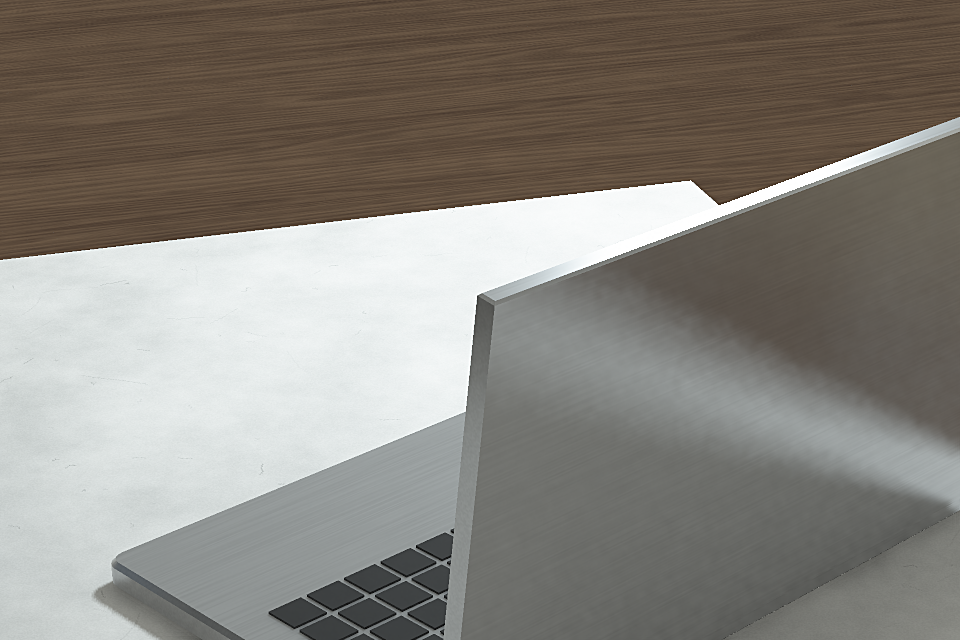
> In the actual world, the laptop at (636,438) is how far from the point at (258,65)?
Around 3.78 m
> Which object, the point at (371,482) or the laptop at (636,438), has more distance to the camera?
The point at (371,482)
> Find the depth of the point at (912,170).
Around 0.85 m
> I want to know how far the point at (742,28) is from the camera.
Around 4.70 m
